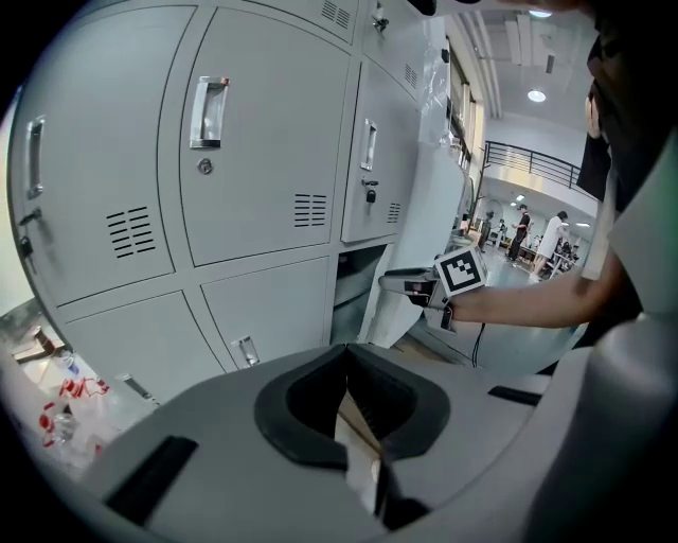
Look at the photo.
real distance the point at column 356, row 282 to the point at column 257, row 296: 461 mm
lens-to-point at column 257, row 296 distance: 284 mm
camera proximity the point at column 453, row 354 vs the point at column 323, row 272: The point at column 323, row 272
the point at column 217, row 305 range from camera: 235 mm
